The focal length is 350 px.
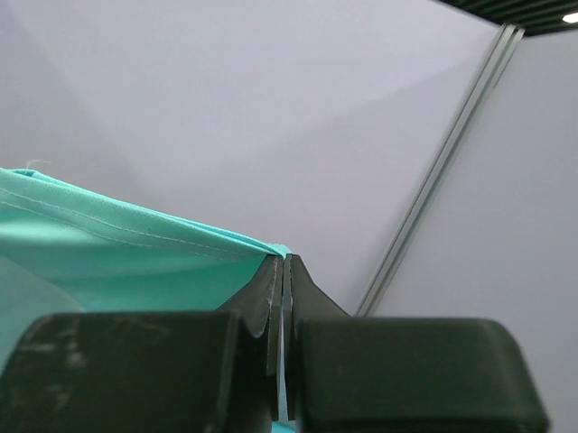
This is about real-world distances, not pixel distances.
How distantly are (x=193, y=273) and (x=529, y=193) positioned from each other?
640 millimetres

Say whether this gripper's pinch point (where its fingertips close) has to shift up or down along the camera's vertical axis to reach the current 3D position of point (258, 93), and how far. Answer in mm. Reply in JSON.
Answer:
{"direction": "up", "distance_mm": 269}

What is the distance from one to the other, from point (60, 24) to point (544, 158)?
0.919 metres

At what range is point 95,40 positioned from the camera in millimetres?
683

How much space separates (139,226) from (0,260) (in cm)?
6.2

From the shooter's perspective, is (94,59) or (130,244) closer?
(130,244)

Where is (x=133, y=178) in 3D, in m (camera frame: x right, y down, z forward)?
(-0.346, -0.084, 0.775)

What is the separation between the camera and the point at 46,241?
0.496ft

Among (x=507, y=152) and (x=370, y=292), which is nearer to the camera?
(x=507, y=152)

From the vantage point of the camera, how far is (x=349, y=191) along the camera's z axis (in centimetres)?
79.5

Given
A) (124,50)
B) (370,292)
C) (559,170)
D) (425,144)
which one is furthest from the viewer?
(370,292)

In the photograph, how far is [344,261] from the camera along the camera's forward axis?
0.851 m

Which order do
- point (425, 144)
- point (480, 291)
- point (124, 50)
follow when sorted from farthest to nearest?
1. point (425, 144)
2. point (124, 50)
3. point (480, 291)

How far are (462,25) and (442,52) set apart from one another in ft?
0.197

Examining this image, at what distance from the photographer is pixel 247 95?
0.722m

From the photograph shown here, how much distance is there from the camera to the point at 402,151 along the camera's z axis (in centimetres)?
76.6

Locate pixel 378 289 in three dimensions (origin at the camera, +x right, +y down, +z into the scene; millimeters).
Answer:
(213, 175, 849)

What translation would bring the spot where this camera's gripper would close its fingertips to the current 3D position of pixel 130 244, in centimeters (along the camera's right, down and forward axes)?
(-6.6, -0.6, 0.3)

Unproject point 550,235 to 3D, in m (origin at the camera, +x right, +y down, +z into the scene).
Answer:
(0.413, 0.031, 0.555)

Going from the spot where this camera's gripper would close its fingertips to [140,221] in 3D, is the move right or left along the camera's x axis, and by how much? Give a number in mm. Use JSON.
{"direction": "left", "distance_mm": 60}

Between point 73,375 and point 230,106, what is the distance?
74.6 centimetres

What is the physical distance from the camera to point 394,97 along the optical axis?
2.394 ft

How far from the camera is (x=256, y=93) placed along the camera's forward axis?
721mm

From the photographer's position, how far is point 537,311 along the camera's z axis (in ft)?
1.777

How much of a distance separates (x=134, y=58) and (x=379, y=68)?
490 mm

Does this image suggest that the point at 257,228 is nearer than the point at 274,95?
No

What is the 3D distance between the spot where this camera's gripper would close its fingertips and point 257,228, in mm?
674
